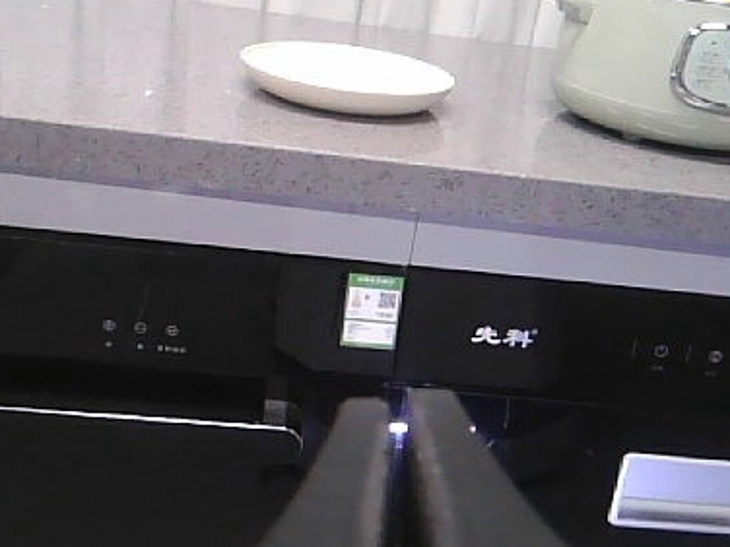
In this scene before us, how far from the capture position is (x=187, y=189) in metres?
0.732

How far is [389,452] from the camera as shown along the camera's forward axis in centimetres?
10.1

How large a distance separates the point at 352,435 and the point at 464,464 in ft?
0.045

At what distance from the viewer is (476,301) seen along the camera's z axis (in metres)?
0.786

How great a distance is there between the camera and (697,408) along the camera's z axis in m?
0.834

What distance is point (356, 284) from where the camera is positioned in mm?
775

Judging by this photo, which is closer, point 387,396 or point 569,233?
point 569,233

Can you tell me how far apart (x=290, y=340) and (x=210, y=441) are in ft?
0.349

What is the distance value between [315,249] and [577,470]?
1.016 ft

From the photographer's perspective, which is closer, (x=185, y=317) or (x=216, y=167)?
(x=216, y=167)

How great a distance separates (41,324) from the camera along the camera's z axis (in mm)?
774

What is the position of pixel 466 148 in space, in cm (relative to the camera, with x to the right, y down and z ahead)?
(8.3, -10.2, 77.9)

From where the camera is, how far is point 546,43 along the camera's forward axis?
1330 mm

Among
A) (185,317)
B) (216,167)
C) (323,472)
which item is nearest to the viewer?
(323,472)

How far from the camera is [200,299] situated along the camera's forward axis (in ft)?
2.537

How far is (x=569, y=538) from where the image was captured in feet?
2.895

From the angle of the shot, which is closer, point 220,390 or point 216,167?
point 216,167

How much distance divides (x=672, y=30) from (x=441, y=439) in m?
0.774

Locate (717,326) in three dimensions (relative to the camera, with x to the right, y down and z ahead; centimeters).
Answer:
(29.3, 4.4, 80.3)

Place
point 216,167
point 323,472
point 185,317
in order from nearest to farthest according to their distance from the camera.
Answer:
point 323,472, point 216,167, point 185,317

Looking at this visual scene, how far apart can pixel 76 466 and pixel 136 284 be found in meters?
0.168

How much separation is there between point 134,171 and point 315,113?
0.566 ft

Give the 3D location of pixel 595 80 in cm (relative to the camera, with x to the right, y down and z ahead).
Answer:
(20.6, -17.3, 85.3)
